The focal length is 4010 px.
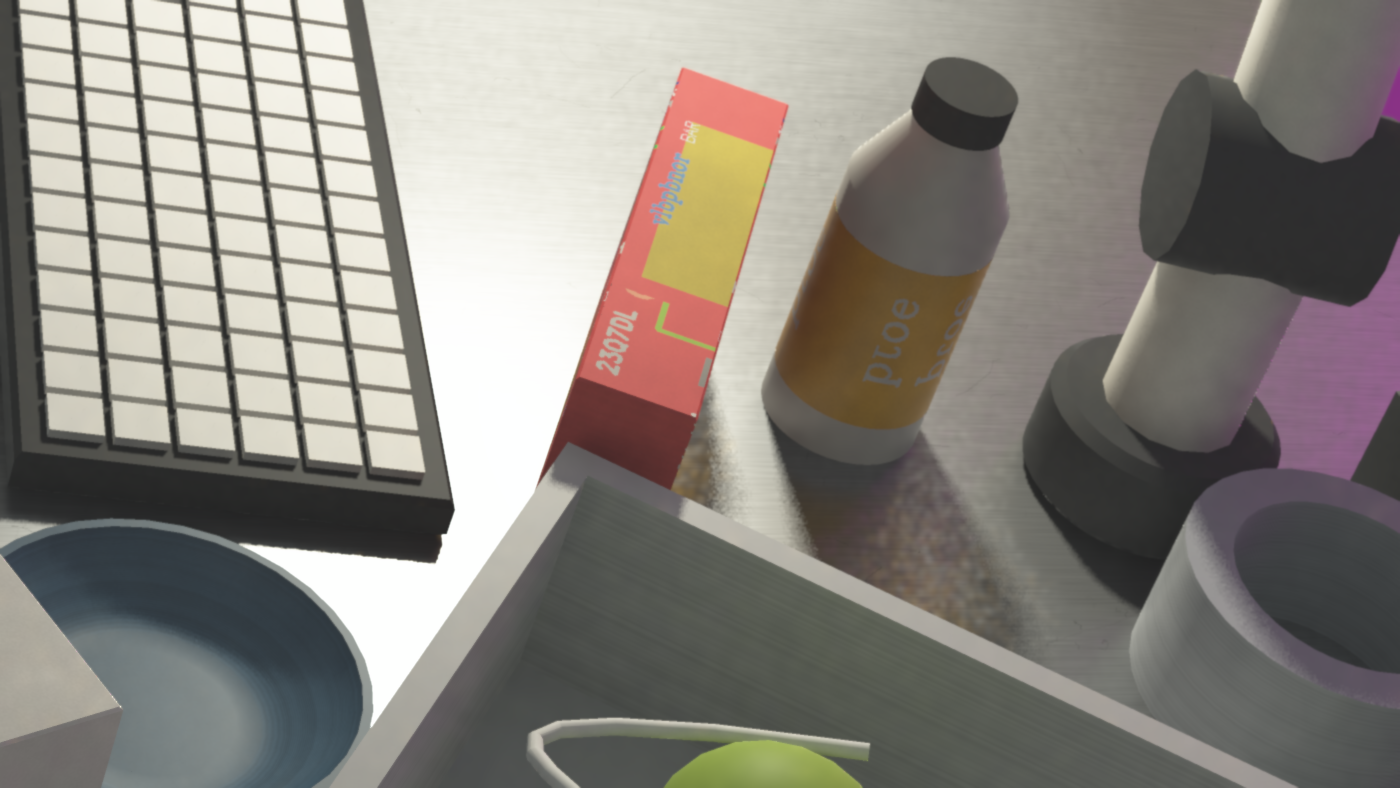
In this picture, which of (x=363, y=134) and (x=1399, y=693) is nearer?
(x=1399, y=693)

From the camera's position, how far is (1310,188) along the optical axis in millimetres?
1203

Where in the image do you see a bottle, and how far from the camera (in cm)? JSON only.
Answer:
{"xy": [895, 271], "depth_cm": 122.3}

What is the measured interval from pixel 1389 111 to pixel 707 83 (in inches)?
29.54

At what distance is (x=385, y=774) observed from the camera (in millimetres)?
988

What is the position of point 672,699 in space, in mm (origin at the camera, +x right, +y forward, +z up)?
(-8, 1133, -86)

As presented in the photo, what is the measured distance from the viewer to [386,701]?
3.676ft

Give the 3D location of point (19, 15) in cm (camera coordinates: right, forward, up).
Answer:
(-22.1, 129.9, 12.3)

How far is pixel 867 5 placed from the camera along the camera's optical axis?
149.0 centimetres

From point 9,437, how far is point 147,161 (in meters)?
0.14

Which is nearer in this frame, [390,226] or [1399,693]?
[1399,693]

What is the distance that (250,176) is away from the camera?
1.26 meters

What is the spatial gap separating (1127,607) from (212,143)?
12.78 inches

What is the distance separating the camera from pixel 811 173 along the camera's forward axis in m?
1.39

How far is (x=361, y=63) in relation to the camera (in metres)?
1.34

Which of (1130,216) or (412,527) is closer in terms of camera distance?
(412,527)

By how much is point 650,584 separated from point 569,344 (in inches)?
6.91

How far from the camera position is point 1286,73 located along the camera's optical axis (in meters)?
1.20
